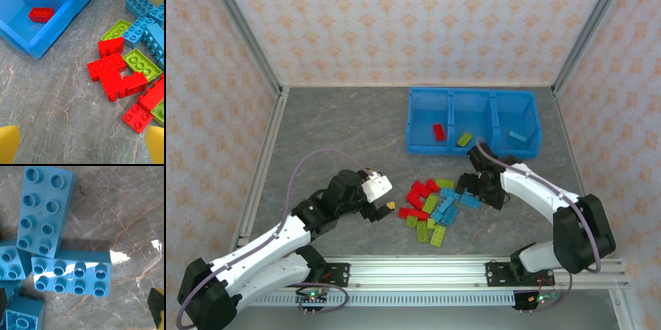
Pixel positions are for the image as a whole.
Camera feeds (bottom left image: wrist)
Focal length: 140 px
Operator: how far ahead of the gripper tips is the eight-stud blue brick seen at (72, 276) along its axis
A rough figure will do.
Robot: 2 cm
